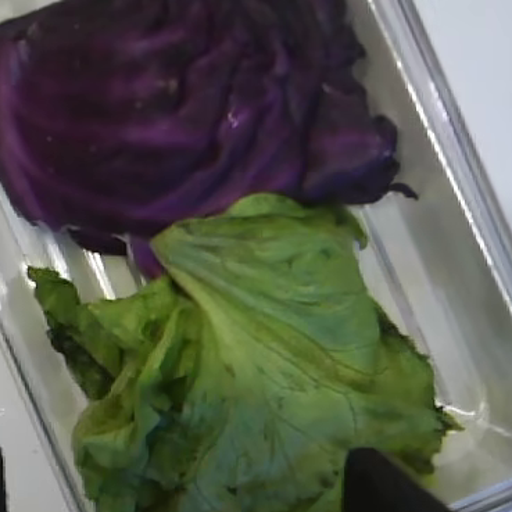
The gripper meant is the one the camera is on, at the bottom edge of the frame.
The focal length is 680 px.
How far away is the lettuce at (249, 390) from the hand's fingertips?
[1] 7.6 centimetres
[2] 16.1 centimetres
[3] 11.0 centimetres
[1] 7.6 centimetres
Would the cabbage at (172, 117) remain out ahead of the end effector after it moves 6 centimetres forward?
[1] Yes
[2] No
[1] Yes
